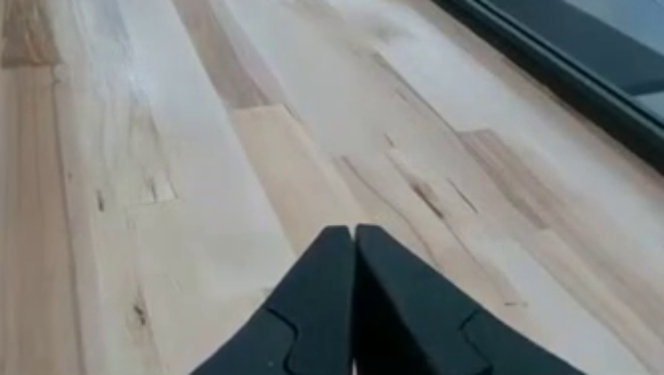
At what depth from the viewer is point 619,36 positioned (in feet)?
9.63

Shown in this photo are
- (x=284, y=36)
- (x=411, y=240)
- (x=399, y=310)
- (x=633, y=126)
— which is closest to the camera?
(x=399, y=310)

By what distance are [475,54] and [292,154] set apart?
0.20 m

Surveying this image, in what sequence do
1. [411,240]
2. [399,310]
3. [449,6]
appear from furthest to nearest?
[449,6]
[411,240]
[399,310]

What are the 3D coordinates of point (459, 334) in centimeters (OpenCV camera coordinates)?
(1.3, 1.5, 6.9)

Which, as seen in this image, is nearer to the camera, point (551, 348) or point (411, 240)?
point (551, 348)

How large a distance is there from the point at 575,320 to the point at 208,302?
6.01 inches

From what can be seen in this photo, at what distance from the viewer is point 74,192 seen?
31.8 centimetres

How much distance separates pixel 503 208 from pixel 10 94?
298 mm

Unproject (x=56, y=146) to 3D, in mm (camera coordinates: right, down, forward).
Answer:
(-152, -22, 347)

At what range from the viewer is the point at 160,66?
435 mm

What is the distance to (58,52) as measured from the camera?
17.17 inches

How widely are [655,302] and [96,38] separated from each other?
1.270 feet

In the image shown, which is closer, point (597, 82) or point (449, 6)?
point (597, 82)

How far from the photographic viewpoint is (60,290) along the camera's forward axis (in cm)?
26.3

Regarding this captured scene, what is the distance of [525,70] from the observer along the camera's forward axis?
476mm

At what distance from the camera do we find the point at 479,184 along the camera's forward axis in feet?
1.15

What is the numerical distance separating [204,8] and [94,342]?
1.131 feet

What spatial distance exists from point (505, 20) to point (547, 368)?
0.49 metres

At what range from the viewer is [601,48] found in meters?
2.81

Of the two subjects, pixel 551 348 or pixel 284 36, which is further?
pixel 284 36

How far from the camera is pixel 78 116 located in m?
0.37

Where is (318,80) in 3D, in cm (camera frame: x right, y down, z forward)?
(-1.0, -7.3, 43.8)
